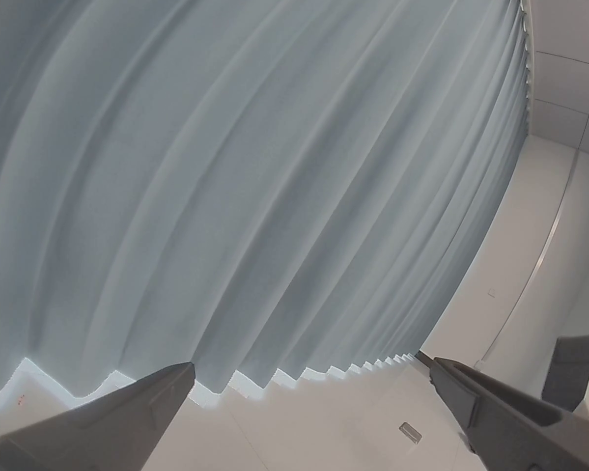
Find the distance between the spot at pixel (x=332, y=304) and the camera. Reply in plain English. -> Relative to the camera, the spot at pixel (x=332, y=304) sits at a depth of 37.0 inches.
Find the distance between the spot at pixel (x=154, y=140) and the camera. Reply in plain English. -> Relative to the camera, the spot at pixel (x=154, y=140) sits at a depth of 14.5 inches.
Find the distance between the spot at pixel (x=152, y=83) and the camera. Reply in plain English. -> Relative to the camera, the spot at pixel (x=152, y=83) sits at a depth of 14.0 inches.
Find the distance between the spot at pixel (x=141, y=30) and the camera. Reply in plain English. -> Relative to the camera, the spot at pixel (x=141, y=30) sits at a depth of 12.6 inches.
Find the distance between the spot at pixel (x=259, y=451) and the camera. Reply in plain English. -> Relative to the camera, the spot at pixel (x=259, y=451) sits at a depth of 22.2 inches.
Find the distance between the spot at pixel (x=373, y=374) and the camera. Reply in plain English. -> Relative to the camera, the spot at pixel (x=373, y=374) sits at a depth of 57.8 inches.
